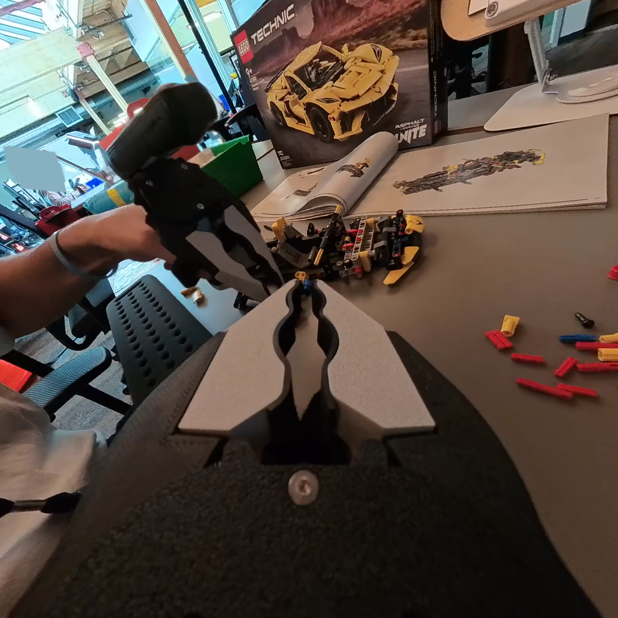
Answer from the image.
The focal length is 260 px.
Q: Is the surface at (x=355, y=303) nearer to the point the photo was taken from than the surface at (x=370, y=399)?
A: No.
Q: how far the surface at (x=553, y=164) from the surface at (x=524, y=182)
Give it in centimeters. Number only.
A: 3.8
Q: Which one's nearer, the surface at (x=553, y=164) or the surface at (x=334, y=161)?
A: surface at (x=553, y=164)
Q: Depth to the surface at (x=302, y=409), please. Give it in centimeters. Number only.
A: 20.3
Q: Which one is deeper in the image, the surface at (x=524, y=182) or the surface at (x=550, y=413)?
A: surface at (x=524, y=182)
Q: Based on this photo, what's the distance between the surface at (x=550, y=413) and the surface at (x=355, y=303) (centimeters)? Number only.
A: 15.8
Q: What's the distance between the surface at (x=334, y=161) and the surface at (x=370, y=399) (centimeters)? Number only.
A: 61.3
